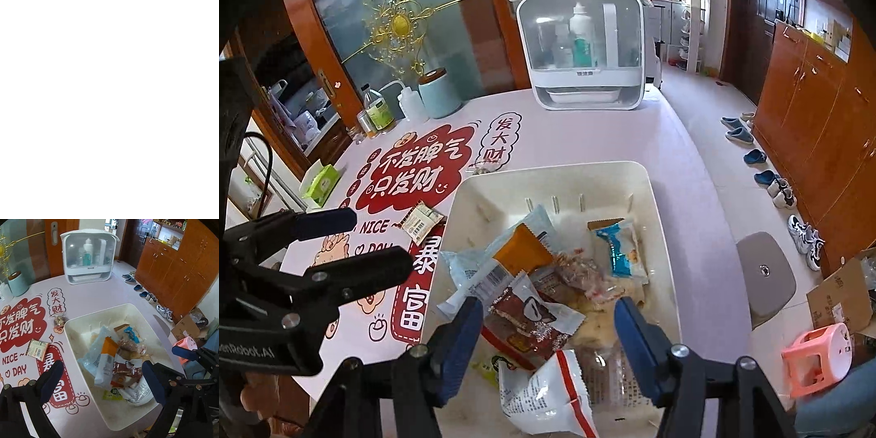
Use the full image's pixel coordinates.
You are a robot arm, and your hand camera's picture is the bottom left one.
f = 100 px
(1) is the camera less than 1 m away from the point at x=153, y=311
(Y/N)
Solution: N
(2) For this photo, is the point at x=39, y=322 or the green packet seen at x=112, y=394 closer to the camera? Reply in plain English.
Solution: Closer: the green packet seen at x=112, y=394
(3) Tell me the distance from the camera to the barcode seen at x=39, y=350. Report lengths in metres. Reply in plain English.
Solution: Estimated at 0.277 m.
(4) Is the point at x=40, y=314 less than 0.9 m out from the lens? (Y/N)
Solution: Y
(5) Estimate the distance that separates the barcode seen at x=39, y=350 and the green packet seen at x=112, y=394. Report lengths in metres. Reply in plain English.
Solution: About 0.266 m apart.
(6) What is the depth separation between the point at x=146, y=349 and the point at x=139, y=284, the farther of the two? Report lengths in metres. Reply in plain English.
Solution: 1.646 m, approximately.
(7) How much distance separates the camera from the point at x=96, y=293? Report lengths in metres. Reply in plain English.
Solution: It's roughly 0.487 m from the lens.
